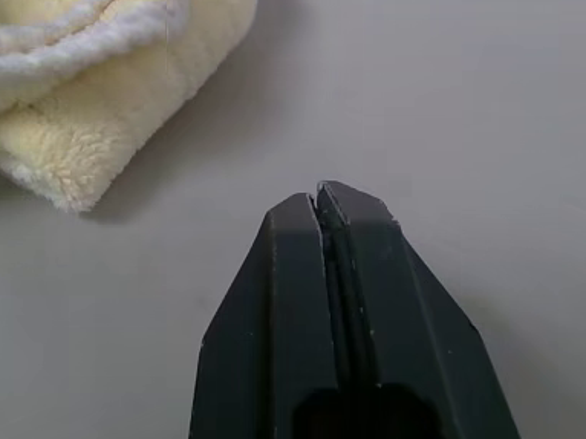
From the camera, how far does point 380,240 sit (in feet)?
0.241

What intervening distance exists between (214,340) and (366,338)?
0.052 feet

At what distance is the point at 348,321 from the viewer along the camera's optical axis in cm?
6.7

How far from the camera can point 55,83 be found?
13.8cm

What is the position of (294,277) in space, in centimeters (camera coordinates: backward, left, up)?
(-6.8, 0.0, -0.6)

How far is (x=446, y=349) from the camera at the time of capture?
0.210 feet

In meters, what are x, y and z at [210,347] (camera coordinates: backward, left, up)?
(-0.065, 0.009, -0.014)

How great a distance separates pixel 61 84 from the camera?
140 mm

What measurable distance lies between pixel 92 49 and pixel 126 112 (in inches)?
0.74

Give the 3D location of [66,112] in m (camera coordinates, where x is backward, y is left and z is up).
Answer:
(-0.141, 0.054, 0.026)

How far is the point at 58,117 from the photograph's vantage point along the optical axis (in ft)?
0.460

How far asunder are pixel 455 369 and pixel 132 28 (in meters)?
0.111

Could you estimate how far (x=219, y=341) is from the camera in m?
0.065

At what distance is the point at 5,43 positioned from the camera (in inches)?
5.18

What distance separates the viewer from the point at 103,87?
14.4 centimetres
